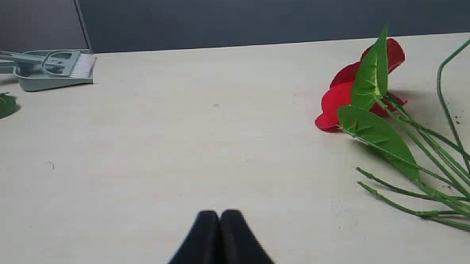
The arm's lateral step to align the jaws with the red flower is 13.6 centimetres right.
